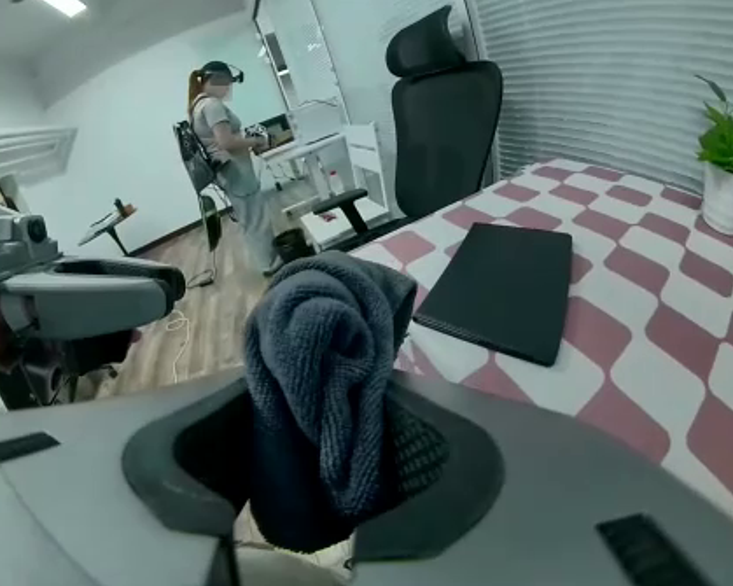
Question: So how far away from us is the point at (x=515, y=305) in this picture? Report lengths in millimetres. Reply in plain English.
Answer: I'd say 284 millimetres.

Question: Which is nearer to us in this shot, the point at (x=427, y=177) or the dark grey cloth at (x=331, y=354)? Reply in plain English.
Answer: The dark grey cloth at (x=331, y=354) is closest.

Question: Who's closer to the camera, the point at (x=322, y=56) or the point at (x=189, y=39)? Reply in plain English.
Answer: That would be the point at (x=322, y=56).

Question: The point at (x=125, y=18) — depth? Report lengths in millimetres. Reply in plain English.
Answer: About 1207 millimetres from the camera.

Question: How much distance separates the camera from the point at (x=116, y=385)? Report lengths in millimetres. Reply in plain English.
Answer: Depth: 1233 millimetres.

